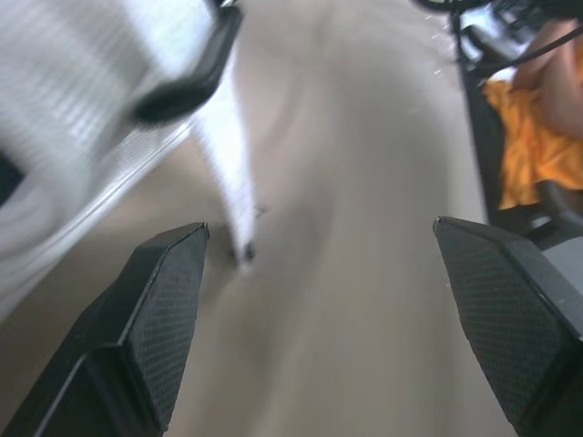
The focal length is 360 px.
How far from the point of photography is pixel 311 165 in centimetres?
15.7

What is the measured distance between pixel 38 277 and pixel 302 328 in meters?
0.074

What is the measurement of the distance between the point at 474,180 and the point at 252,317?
0.171m

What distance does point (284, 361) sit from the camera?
10.6cm

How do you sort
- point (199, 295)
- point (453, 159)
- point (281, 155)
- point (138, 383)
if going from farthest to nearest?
point (453, 159) → point (281, 155) → point (199, 295) → point (138, 383)

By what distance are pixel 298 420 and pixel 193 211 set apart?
6.9 cm

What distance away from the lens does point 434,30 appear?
32.2 cm

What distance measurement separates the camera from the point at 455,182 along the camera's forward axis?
207 mm

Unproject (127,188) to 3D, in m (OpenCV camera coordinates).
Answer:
(-0.051, -0.008, 0.110)

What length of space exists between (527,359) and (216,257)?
8.4cm

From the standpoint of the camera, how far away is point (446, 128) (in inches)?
9.32

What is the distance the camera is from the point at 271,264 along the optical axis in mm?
122

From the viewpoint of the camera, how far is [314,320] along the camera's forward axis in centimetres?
11.8

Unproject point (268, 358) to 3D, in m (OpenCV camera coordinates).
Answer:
(-0.008, 0.042, 0.105)

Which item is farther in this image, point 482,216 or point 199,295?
point 482,216

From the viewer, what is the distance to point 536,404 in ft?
0.204

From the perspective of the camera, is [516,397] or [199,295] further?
[199,295]

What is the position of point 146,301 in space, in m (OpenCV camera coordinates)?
(-0.026, 0.015, 0.063)

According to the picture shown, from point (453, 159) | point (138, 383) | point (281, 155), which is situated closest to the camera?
point (138, 383)

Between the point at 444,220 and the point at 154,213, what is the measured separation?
8.5 cm

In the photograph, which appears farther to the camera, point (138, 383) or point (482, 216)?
point (482, 216)

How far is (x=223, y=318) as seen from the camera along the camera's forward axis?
0.342ft
